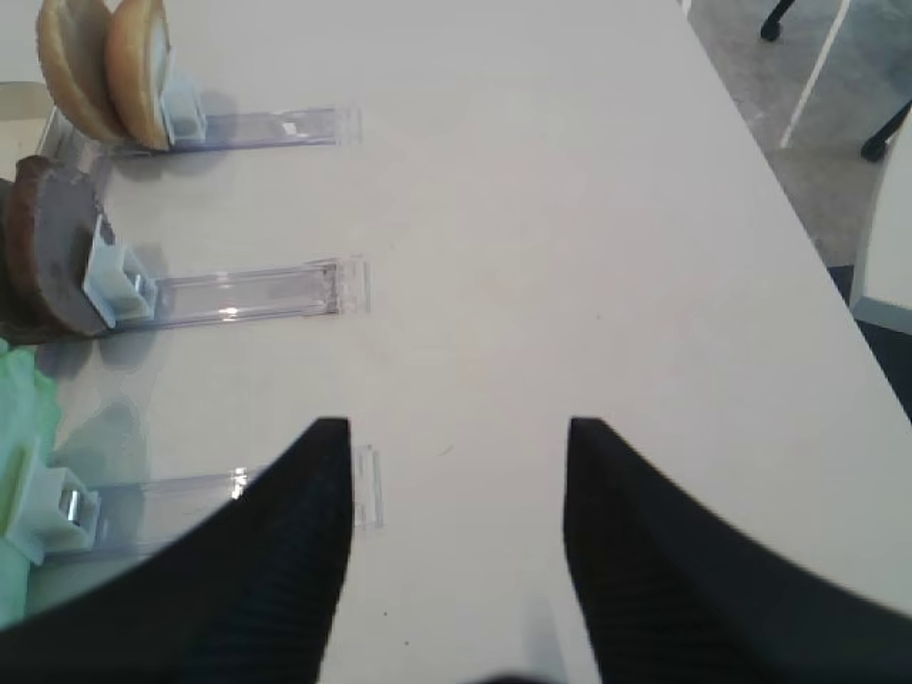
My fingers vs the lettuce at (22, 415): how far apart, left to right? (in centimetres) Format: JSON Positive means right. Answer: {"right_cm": -18}
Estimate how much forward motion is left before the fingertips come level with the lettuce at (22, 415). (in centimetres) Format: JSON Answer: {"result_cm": 15}
